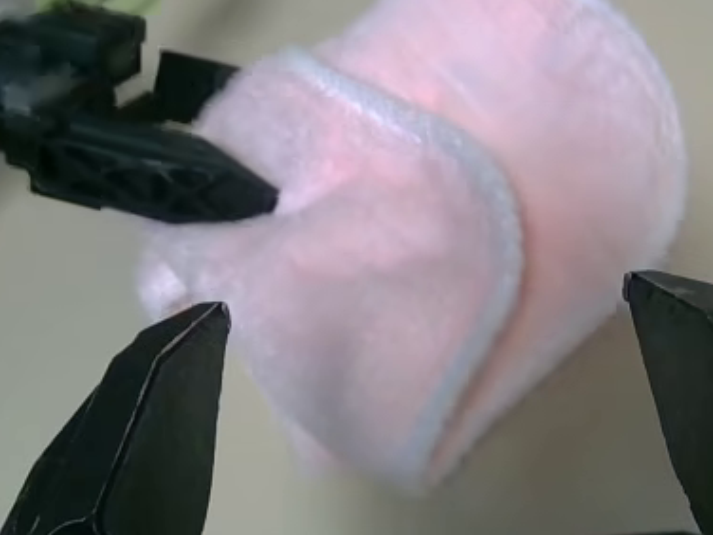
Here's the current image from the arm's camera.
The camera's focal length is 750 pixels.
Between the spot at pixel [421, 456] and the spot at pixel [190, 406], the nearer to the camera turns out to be the spot at pixel [190, 406].
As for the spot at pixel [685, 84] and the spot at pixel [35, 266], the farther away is the spot at pixel [35, 266].
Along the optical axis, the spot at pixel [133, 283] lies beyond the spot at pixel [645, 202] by 74mm.
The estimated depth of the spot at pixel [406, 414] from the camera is 199mm.
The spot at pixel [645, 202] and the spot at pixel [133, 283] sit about 183mm from each other.
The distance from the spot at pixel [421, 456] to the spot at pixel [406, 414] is 11mm.
